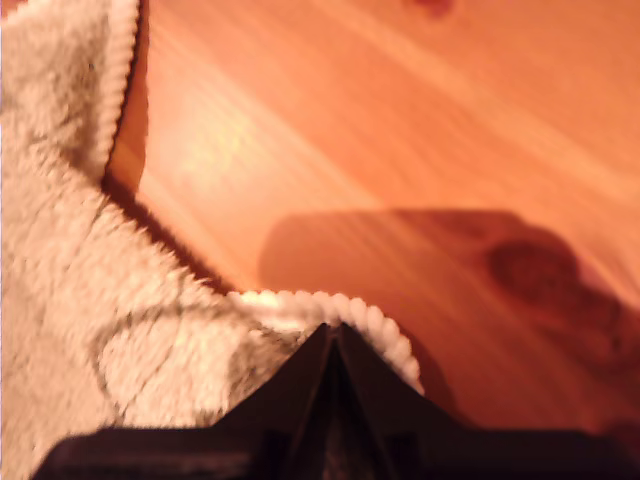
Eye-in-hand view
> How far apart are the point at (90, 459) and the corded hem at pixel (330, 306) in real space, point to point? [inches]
Around 3.4 inches
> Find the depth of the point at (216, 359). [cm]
Around 13.1 centimeters
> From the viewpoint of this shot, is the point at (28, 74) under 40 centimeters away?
Yes
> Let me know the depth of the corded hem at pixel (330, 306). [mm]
Around 134 millimeters
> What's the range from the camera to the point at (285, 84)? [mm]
Around 162 millimeters
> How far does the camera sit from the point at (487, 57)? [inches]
Around 5.6 inches
